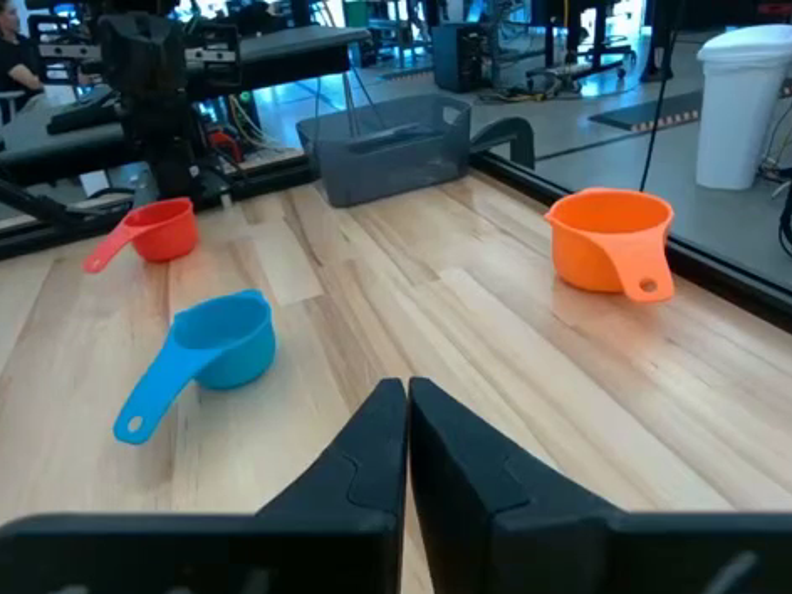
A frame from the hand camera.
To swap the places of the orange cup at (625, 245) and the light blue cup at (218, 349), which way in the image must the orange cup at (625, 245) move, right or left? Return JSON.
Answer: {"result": "left"}
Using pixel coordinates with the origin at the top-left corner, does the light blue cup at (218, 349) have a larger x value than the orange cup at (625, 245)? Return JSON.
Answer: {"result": "no"}
